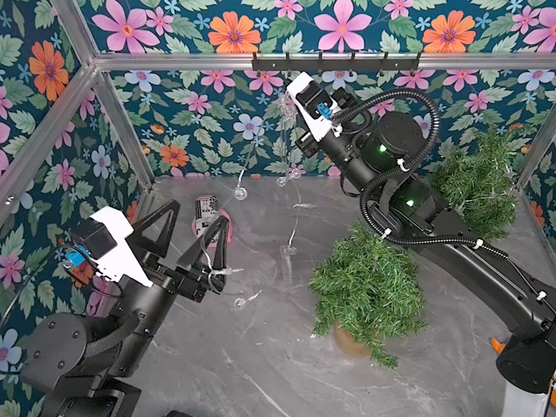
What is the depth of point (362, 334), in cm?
75.5
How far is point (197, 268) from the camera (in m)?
0.423
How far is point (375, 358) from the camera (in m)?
0.744
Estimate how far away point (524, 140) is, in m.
1.160
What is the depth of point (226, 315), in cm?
94.7
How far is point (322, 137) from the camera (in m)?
0.532
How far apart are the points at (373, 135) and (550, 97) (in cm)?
84.5
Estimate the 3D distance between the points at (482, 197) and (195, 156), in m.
0.824
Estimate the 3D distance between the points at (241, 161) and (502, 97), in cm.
76.2
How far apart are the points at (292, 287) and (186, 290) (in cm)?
56.8
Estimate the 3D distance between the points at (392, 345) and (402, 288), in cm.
29.9
